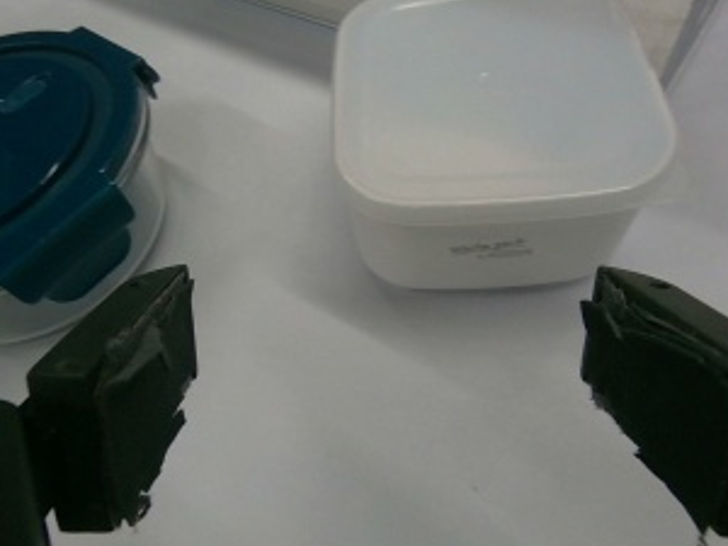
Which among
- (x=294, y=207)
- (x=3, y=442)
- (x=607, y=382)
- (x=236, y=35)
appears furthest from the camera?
(x=236, y=35)

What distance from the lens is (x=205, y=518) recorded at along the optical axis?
18.4 cm

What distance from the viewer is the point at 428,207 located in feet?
0.548

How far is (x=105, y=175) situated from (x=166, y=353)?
13.0 centimetres

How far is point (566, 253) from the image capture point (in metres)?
0.190

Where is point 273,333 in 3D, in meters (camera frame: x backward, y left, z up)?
(-0.220, 0.038, -0.025)

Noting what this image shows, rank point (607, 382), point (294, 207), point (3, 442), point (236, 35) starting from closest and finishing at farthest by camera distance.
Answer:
point (3, 442) → point (607, 382) → point (294, 207) → point (236, 35)

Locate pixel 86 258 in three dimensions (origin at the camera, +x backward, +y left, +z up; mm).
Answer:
(-187, 101, 5)

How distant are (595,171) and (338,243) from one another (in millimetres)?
114

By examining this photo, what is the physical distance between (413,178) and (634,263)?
10.8 cm

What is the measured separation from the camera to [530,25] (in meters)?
0.206

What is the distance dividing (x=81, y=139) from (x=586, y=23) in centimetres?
19.8

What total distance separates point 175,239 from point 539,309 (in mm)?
168

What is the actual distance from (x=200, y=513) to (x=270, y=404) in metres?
0.045

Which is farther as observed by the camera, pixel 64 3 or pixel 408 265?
pixel 64 3

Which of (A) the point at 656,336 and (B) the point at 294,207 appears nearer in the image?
(A) the point at 656,336

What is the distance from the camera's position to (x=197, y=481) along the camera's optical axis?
0.191 metres

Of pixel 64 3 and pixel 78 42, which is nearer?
pixel 78 42

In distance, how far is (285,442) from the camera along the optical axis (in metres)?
0.195

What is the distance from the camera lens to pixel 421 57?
202 millimetres

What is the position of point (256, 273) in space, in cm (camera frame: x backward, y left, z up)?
(-23.6, 4.9, 0.0)

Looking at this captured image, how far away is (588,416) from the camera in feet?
0.620

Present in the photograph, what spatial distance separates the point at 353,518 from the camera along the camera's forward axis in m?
0.179
